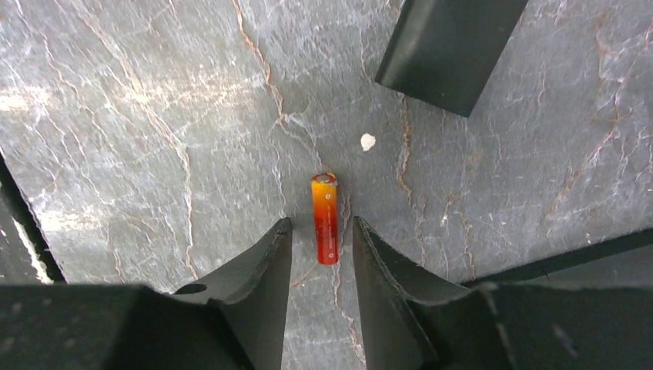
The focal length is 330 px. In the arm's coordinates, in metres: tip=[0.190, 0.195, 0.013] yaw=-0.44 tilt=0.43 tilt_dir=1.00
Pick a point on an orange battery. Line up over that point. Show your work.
Orange battery: pixel (323, 181)
Going straight down, the gripper lands at: (321, 224)
Offset right in the picture ~ 0.001 m
Offset up in the picture ~ 0.021 m
Picture right, in the arm's axes = (cos(yaw), sin(yaw)) = (cos(-0.44), sin(-0.44)) = (0.905, -0.426)
Picture up, in the arm's axes = (-sin(yaw), cos(yaw)) = (0.426, 0.905)
Move = offset right * picture right + offset up * picture up = 0.001 * (0.905, -0.426) + 0.021 * (0.426, 0.905) = (0.010, 0.019) m
New position = tip + move = (0.190, 0.195) + (0.010, 0.019) = (0.200, 0.214) m
Distance to move = sqrt(0.010**2 + 0.019**2) = 0.021 m
Already lined up (within 0.02 m)? 0.021 >= 0.02, so no
